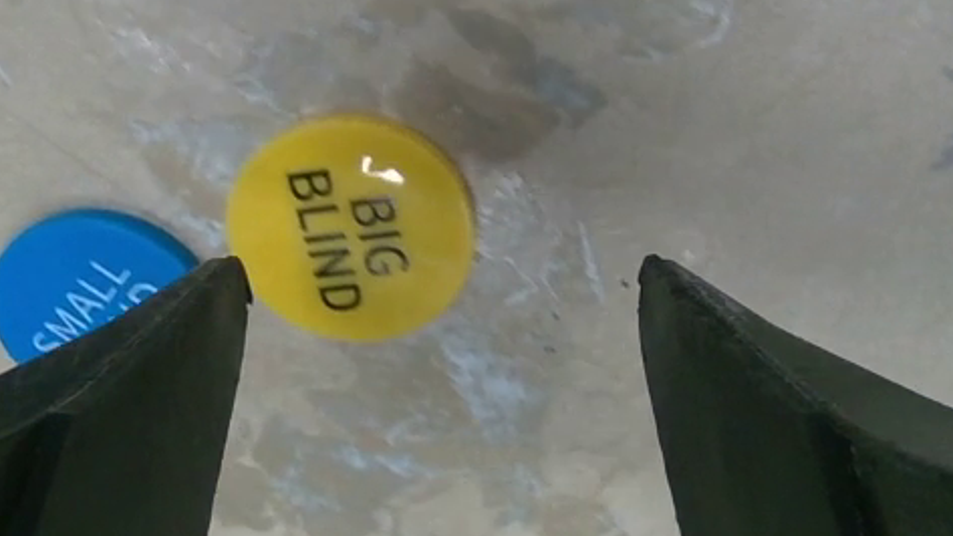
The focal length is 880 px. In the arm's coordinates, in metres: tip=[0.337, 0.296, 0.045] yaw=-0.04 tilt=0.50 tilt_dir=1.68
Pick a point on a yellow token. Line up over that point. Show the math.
Yellow token: at (351, 200)
Spot straight below the gripper: (448, 259)
Offset right in the picture ~ -0.020 m
Offset up in the picture ~ 0.012 m
Picture right, in the arm's axes = (cos(yaw), sin(yaw)) = (cos(-0.04), sin(-0.04)) = (0.999, -0.040)
Picture up, in the arm's axes = (-sin(yaw), cos(yaw)) = (0.040, 0.999)
Move = offset right * picture right + offset up * picture up = -0.020 * (0.999, -0.040) + 0.012 * (0.040, 0.999) = (-0.019, 0.013) m
Goal = tip + move = (0.337, 0.296) + (-0.019, 0.013) = (0.318, 0.309) m
Length of the move = sqrt((-0.019)**2 + 0.013**2) = 0.023 m
Lined up before the move (within 0.02 m)? 0.023 >= 0.02, so no
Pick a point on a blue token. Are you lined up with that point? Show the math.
Blue token: at (83, 266)
Spot straight below the gripper: (448, 259)
Offset right in the picture ~ -0.076 m
Offset up in the picture ~ -0.005 m
Picture right, in the arm's axes = (cos(yaw), sin(yaw)) = (cos(-0.04), sin(-0.04)) = (0.999, -0.040)
Picture up, in the arm's axes = (-sin(yaw), cos(yaw)) = (0.040, 0.999)
Move = offset right * picture right + offset up * picture up = -0.076 * (0.999, -0.040) + (-0.005) * (0.040, 0.999) = (-0.076, -0.002) m
Goal = tip + move = (0.337, 0.296) + (-0.076, -0.002) = (0.261, 0.294) m
Length of the move = sqrt((-0.076)**2 + (-0.002)**2) = 0.076 m
Lined up (within 0.02 m)? 0.076 >= 0.02, so no
